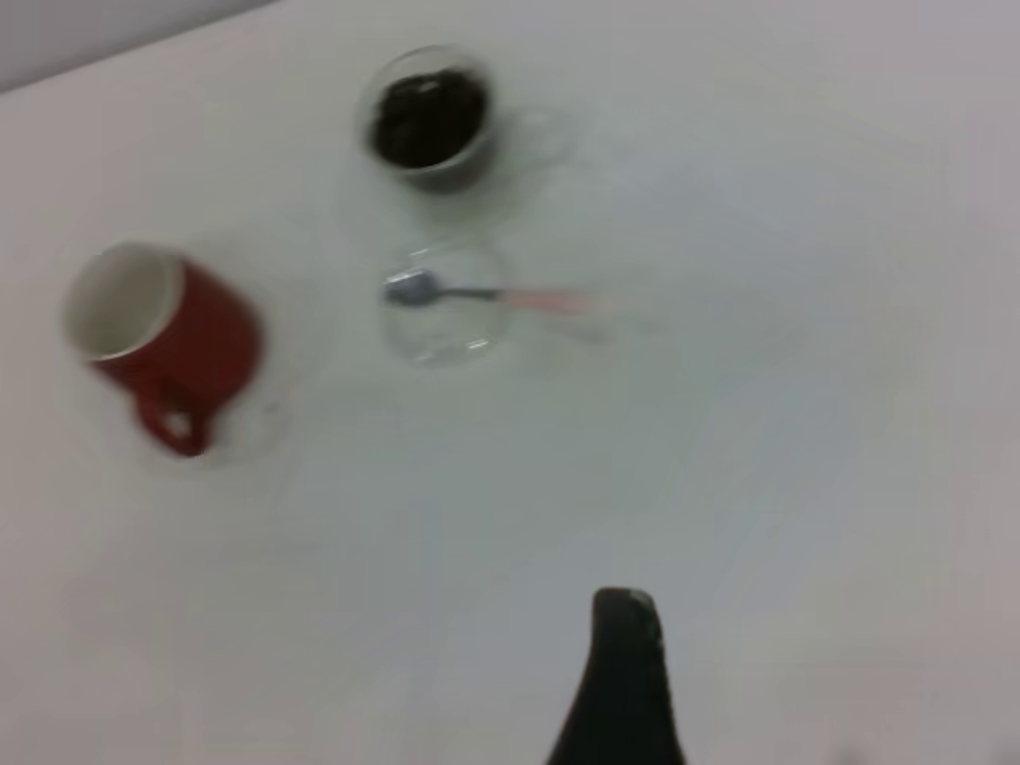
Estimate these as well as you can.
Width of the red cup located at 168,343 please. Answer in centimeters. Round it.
Around 11 centimeters
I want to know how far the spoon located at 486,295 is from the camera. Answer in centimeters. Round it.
Around 57 centimeters
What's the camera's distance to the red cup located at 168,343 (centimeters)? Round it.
Around 54 centimeters
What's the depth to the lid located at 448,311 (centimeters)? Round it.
Around 58 centimeters
